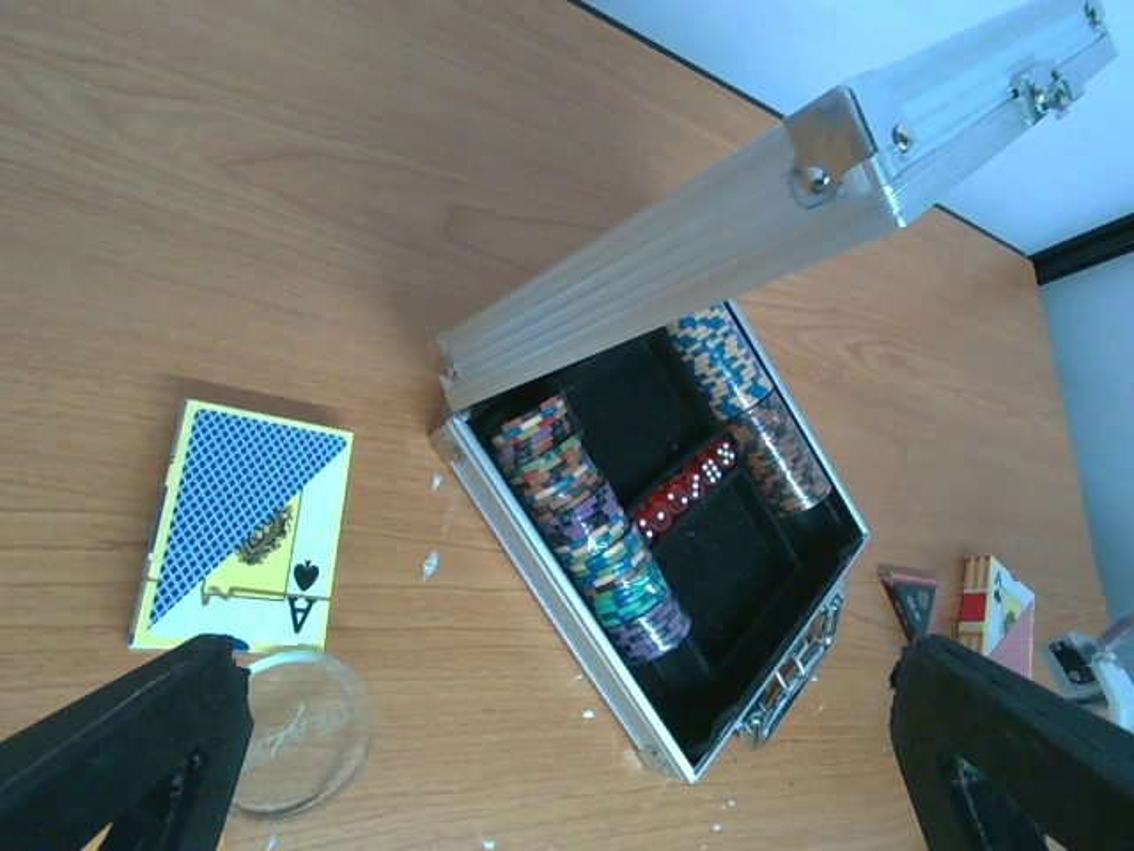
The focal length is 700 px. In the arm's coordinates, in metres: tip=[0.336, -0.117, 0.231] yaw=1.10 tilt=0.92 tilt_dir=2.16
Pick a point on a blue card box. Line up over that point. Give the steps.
Blue card box: at (240, 525)
Spot straight below the gripper: (275, 671)
Error right in the picture ≈ -0.020 m
Error up in the picture ≈ 0.052 m
Picture right, in the arm's axes = (cos(yaw), sin(yaw)) = (cos(1.10), sin(1.10)) = (0.454, 0.891)
Picture up, in the arm's axes = (-sin(yaw), cos(yaw)) = (-0.891, 0.454)
Move = error right * picture right + error up * picture up = -0.020 * (0.454, 0.891) + 0.052 * (-0.891, 0.454) = (-0.055, 0.006) m
Goal = tip + move = (0.336, -0.117) + (-0.055, 0.006) = (0.281, -0.111) m
Length of the move = sqrt((-0.055)^2 + 0.006^2) = 0.055 m
Lined up before the move (within 0.02 m)? 0.055 >= 0.02, so no
